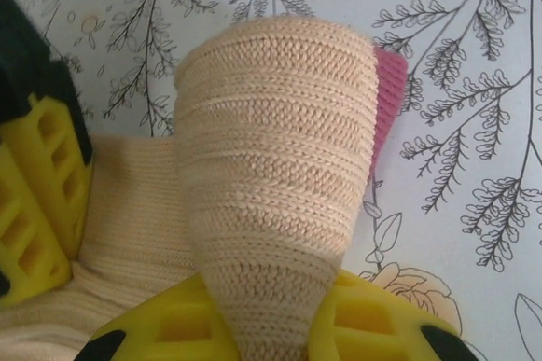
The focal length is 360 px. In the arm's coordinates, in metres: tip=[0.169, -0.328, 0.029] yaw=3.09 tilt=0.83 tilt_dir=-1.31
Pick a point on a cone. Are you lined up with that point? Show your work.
Cone: at (277, 163)
Going straight down, the gripper lands at: (290, 286)
Error right in the image ≈ 0.011 m, after correcting for the viewing angle (in raw pixels, the point is left of the landing spot)
Error up in the image ≈ 0.025 m
Image right, in the arm's axes = (cos(yaw), sin(yaw)) = (cos(3.09), sin(3.09)) = (-0.999, 0.052)
Image up, in the arm's axes = (-sin(yaw), cos(yaw)) = (-0.052, -0.999)
Move = error right · image right + error up · image up = 0.011 · (-0.999, 0.052) + 0.025 · (-0.052, -0.999) = (-0.012, -0.024) m
Target = tip + move = (0.169, -0.328) + (-0.012, -0.024) = (0.157, -0.352) m
Length of the move = √((-0.012)² + (-0.024)²) = 0.027 m
Lined up (within 0.02 m)? 0.027 ≥ 0.02, so no
